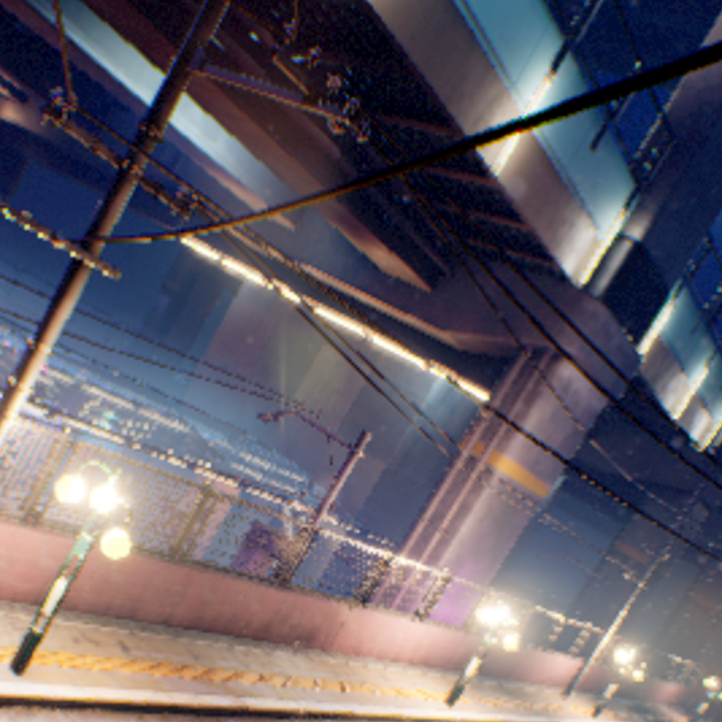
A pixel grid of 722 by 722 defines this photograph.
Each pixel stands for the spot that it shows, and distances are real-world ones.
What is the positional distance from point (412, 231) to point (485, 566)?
8690 mm

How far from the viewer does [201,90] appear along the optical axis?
58.2ft

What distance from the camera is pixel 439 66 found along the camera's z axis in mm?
15651

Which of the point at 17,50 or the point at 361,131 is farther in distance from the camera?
the point at 17,50

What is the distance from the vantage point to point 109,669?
9.87 m

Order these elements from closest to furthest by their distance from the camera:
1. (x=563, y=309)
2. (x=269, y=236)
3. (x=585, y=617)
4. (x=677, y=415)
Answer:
(x=563, y=309)
(x=269, y=236)
(x=677, y=415)
(x=585, y=617)

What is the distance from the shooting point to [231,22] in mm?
16692

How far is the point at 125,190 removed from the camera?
8.76 meters

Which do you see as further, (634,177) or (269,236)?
(269,236)

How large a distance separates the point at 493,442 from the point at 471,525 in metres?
2.14

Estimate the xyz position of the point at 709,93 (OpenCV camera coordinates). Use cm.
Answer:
(797, -578, 2199)

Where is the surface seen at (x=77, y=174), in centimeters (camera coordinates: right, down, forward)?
(-1127, -691, 3657)

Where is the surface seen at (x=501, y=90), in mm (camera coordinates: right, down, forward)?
(2480, -4542, 16987)

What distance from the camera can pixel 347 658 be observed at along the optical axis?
630 inches

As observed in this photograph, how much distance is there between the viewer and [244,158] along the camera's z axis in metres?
24.7

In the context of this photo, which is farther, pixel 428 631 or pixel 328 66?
pixel 428 631

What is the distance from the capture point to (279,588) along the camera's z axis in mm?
14004

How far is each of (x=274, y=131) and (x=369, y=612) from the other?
9.48m

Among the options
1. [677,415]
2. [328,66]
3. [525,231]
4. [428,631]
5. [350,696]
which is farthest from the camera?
[677,415]

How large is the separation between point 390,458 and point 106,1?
21.7 meters

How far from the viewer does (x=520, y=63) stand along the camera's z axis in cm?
1703

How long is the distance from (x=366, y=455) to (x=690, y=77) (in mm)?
17967

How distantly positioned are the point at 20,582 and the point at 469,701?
1129 cm
